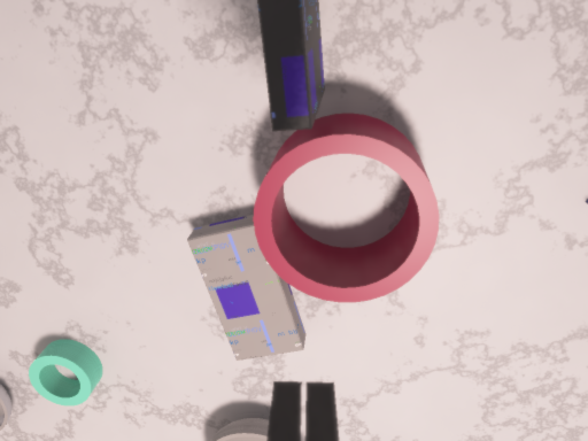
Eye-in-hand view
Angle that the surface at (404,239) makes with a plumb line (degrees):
0
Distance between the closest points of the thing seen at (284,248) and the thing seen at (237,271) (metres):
0.005
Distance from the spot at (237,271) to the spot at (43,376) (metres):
0.187
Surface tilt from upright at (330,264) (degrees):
0
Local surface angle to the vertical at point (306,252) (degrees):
0
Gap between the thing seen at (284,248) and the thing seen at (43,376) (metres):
0.183
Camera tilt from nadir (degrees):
25
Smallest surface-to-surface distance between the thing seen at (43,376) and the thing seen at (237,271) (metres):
0.115
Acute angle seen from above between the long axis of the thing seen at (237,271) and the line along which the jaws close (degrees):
74
